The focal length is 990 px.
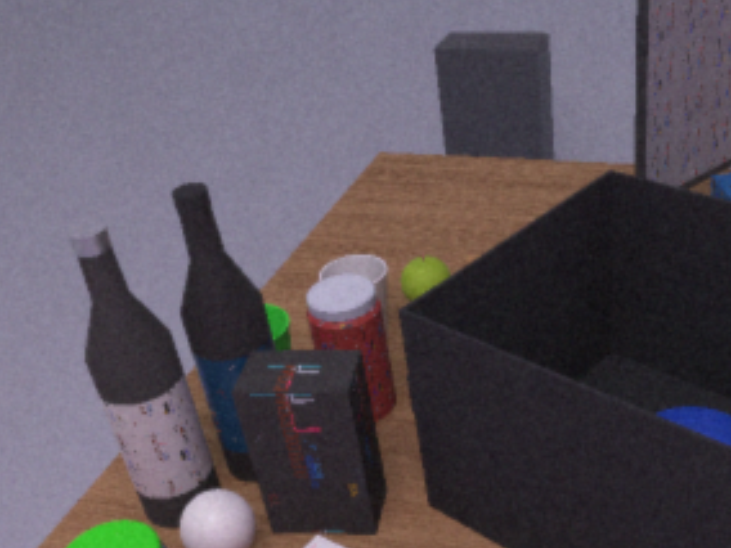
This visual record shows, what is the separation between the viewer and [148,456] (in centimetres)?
89.6

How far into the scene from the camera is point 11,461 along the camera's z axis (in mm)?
2082

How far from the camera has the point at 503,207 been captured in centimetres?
141.0

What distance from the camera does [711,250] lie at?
0.92 m

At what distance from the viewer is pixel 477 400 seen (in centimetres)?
78.1

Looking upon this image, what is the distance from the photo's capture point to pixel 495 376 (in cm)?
75.0

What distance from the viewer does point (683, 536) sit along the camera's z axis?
67.2 cm

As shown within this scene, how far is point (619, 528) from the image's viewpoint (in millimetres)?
722
